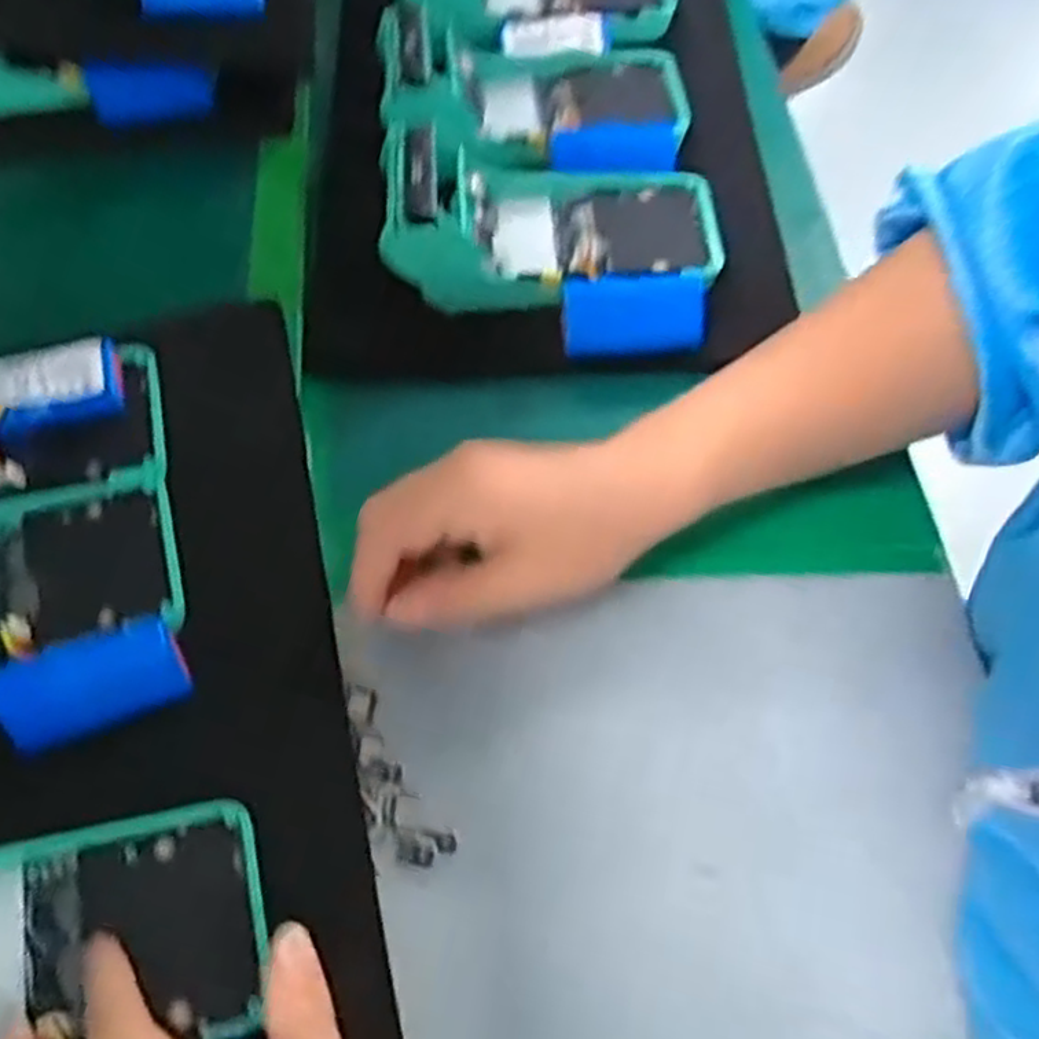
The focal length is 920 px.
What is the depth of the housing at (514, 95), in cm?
50.7
